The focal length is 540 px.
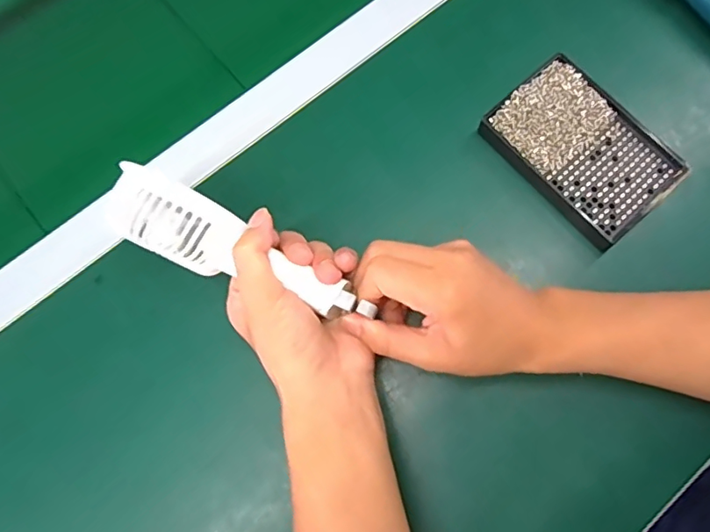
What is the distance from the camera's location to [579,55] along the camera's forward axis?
0.430 m

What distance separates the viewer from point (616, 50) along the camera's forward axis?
1.402 ft

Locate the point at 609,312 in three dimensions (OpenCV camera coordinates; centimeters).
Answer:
(16.6, 3.1, 33.1)

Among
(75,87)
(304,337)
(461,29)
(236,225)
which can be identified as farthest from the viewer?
(75,87)

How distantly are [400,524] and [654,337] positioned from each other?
0.641 feet

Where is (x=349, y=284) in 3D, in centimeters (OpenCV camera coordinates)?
(-0.1, 1.1, 34.0)

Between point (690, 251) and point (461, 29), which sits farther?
point (461, 29)

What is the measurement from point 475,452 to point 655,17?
39.3cm

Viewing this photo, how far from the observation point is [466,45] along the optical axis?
431 mm

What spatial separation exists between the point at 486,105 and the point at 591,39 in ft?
0.387

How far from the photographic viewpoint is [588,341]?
0.332 m

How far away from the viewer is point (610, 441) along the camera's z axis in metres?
0.353

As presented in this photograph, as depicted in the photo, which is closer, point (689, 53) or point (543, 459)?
point (543, 459)

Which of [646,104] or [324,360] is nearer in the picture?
[324,360]

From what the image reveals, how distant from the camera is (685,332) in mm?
319

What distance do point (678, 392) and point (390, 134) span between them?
286 millimetres

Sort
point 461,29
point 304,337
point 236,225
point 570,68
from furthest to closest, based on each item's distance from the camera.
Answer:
point 461,29
point 570,68
point 236,225
point 304,337

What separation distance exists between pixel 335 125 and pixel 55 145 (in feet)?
0.745

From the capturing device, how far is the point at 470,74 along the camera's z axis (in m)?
0.424

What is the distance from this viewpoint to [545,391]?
0.366 m

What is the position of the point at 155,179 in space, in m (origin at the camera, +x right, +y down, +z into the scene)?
(-0.113, -0.052, 0.331)

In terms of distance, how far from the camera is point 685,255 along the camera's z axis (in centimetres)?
36.8

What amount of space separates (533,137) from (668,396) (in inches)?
8.07
